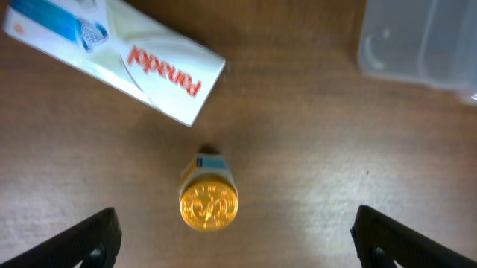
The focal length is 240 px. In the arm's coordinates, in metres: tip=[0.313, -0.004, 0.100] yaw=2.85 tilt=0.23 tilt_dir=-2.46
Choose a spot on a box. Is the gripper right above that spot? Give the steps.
Box: pixel (93, 33)
Where the gripper would land: (220, 139)
Offset right in the image ≈ -0.077 m
Offset up in the image ≈ 0.078 m
Image right, in the arm's axes = (cos(yaw), sin(yaw)) = (cos(2.85), sin(2.85)) = (-0.958, 0.287)
Image up, in the arm's axes = (-sin(yaw), cos(yaw)) = (-0.287, -0.958)
Move = offset right × image right + offset up × image up = -0.077 × (-0.958, 0.287) + 0.078 × (-0.287, -0.958) = (0.051, -0.097) m
Goal = tip + move = (0.313, -0.004) + (0.051, -0.097) = (0.364, -0.101) m
Distance to move = √(0.051² + (-0.097)²) = 0.110 m
Lined up (within 0.02 m)? 0.110 ≥ 0.02, so no
